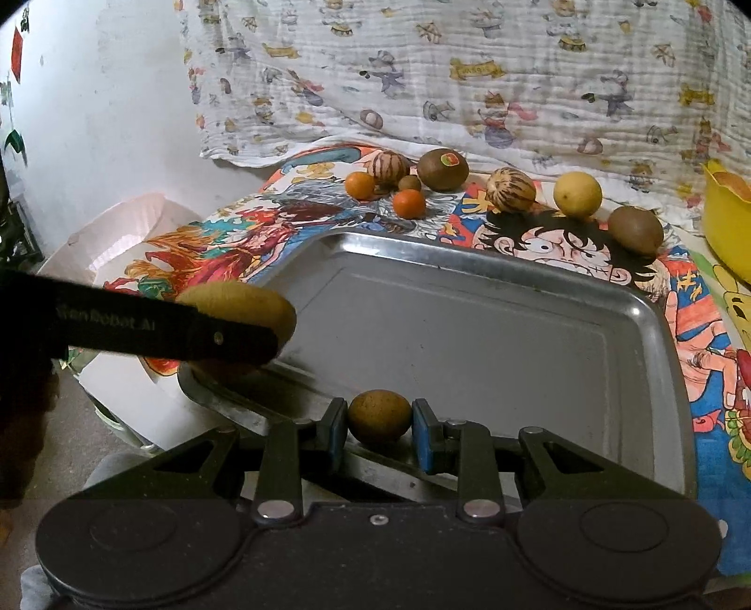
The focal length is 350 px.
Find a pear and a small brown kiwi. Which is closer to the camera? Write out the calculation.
Pear: pixel (244, 305), depth ≈ 16.8 cm
Small brown kiwi: pixel (379, 415), depth ≈ 13.2 cm
Depths: 13.2 < 16.8
Closer to the camera: small brown kiwi
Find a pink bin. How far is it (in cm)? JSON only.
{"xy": [122, 230], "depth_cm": 87.3}
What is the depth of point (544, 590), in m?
0.04
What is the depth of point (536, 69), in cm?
31.8
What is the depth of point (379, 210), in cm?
36.8
